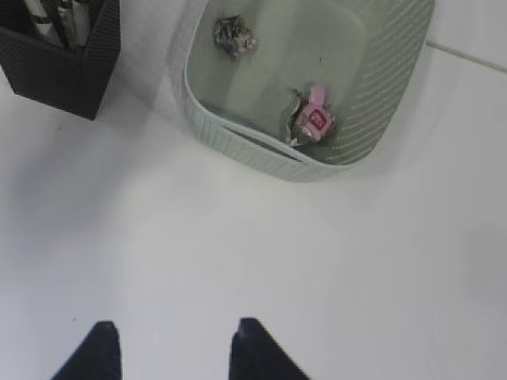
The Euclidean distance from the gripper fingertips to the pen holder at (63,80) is 0.313 metres.
